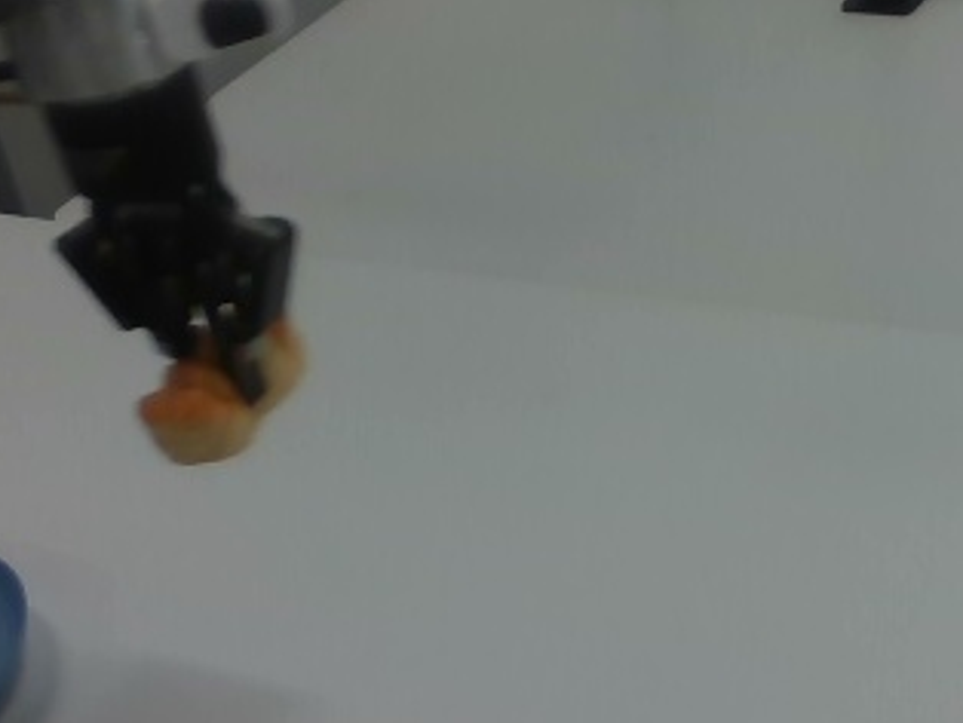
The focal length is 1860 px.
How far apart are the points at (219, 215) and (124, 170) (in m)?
0.050
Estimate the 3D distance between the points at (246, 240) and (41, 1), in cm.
14.3
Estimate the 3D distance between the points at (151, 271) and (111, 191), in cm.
6.3
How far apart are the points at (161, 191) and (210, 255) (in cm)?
4.5
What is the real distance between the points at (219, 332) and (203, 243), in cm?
5.0
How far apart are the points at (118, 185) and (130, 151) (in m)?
0.018
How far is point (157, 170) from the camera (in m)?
0.878
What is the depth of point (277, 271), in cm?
91.5
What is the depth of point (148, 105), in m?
0.865
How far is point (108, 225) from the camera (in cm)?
92.8
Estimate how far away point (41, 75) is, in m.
0.850
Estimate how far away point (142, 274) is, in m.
0.928
